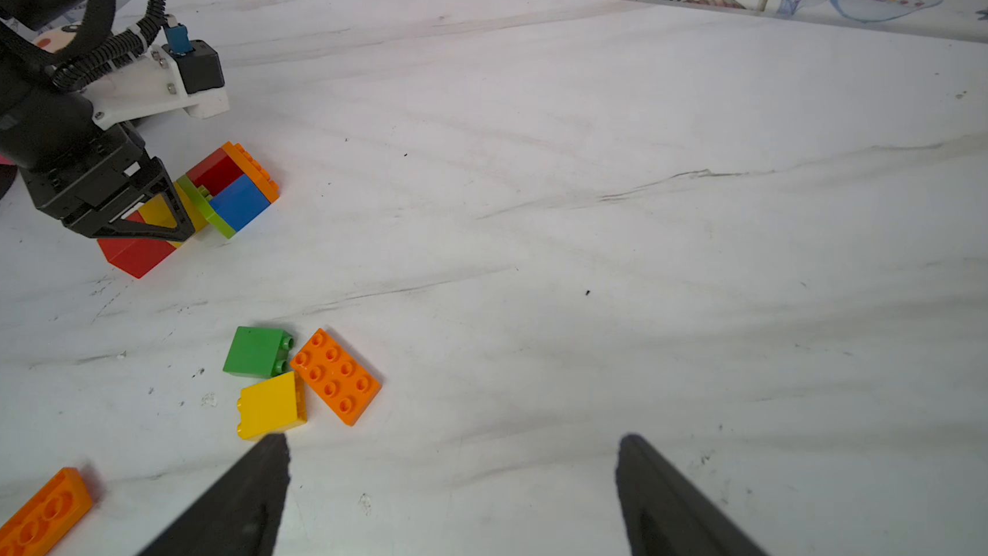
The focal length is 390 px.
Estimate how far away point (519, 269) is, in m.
0.309
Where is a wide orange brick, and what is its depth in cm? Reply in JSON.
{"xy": [337, 376], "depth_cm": 27.5}
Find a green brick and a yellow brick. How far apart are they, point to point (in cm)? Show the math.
Green brick: at (255, 351), depth: about 28.5 cm
Yellow brick: at (272, 406), depth: about 26.5 cm
Gap across the image: about 3.7 cm
Depth gap = 28.5 - 26.5 = 2.0 cm
Distance = sqrt(gap across the image^2 + depth gap^2) = sqrt(3.7^2 + 2.0^2) = 4.2 cm
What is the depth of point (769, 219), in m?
0.304
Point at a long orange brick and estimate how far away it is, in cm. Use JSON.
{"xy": [29, 533], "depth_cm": 25.2}
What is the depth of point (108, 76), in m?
0.260
